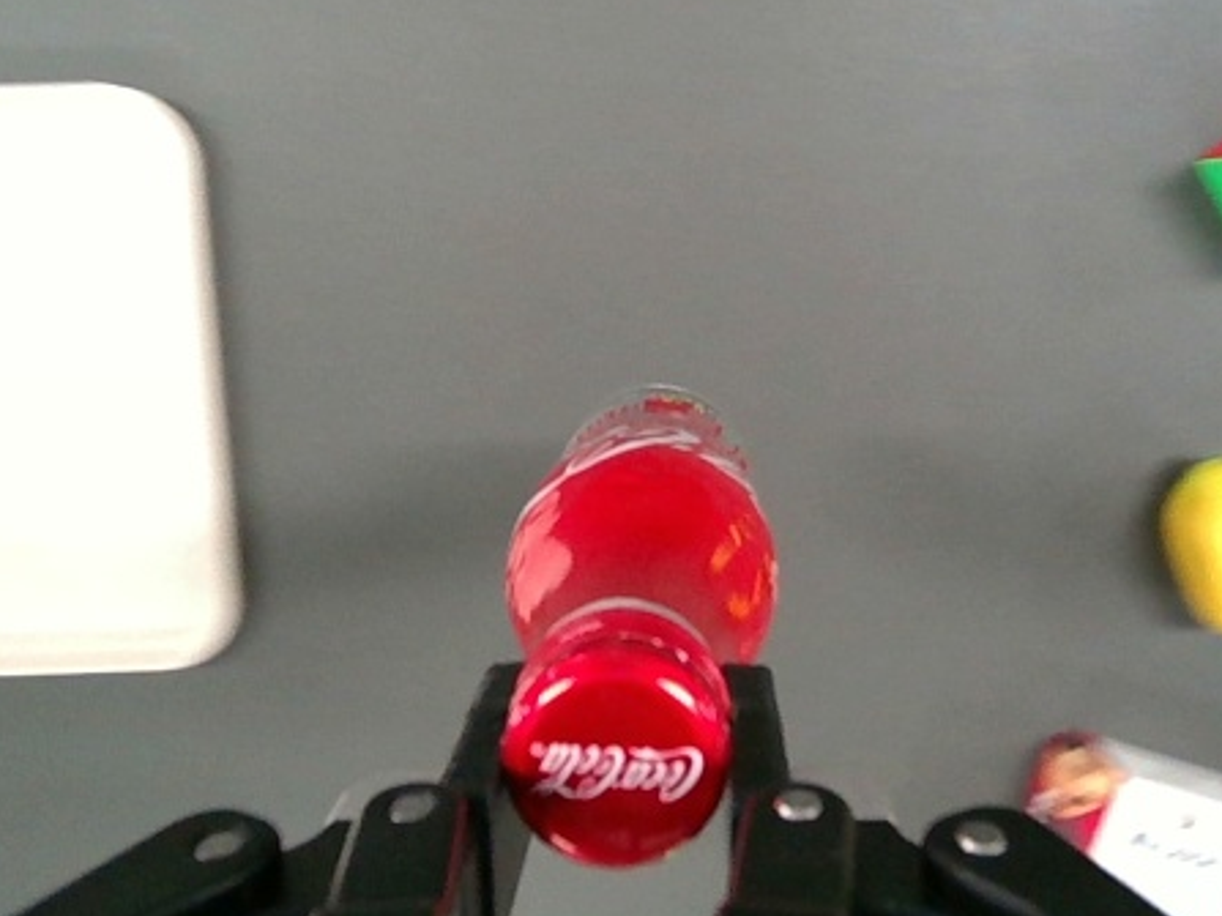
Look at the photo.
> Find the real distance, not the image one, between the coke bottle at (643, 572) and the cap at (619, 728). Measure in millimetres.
42 mm
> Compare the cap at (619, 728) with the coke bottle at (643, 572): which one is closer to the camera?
The cap
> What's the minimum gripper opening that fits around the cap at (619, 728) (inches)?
1.0 in
